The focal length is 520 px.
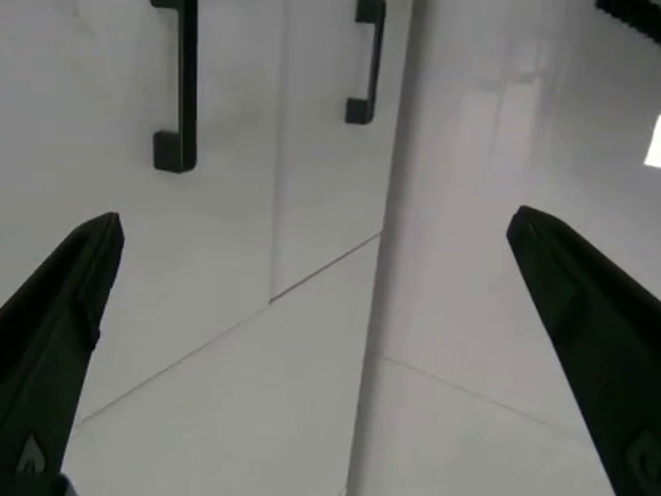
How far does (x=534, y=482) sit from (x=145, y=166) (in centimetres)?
67.8

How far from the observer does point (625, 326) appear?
0.310 ft

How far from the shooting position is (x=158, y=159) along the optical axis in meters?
0.278

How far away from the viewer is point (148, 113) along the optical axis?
0.880 feet

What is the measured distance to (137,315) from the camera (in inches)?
11.71

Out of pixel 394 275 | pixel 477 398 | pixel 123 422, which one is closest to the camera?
pixel 123 422

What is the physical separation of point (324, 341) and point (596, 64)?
389mm

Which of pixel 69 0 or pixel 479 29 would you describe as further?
pixel 479 29

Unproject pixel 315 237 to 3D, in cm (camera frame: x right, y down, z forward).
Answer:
(-1.3, -0.8, 42.5)

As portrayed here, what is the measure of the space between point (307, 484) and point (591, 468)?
1.204 feet

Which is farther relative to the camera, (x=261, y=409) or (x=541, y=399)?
(x=541, y=399)

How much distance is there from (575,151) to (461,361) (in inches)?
11.93

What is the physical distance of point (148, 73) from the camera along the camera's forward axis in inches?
10.29

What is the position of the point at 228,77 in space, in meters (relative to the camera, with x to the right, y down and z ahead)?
(-0.060, -0.100, 0.306)

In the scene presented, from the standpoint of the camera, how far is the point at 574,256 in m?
0.112

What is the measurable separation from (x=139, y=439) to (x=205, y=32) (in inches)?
9.90

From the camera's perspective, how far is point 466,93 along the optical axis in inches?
24.46

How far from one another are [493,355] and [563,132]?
0.945ft

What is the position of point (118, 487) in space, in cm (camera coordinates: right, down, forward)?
(-13.7, 15.5, 32.3)

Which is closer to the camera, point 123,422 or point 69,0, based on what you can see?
point 69,0

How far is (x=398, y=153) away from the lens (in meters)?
0.502

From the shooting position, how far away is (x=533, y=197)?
61.5cm

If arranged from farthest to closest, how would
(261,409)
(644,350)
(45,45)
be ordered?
1. (261,409)
2. (45,45)
3. (644,350)
